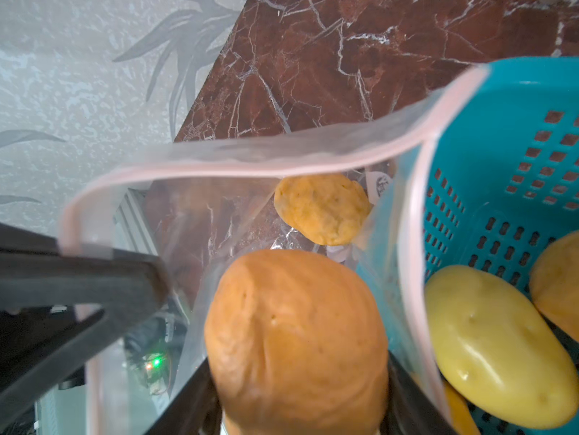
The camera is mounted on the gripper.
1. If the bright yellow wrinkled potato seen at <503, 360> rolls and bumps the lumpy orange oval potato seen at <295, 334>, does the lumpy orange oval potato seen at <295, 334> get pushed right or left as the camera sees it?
Left.
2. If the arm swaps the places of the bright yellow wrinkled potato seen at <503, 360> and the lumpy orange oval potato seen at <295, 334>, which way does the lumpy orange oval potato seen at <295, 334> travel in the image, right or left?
Right.
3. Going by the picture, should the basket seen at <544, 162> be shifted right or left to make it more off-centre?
Right.
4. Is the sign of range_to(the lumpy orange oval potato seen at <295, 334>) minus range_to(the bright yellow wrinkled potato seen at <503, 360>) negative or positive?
Negative.
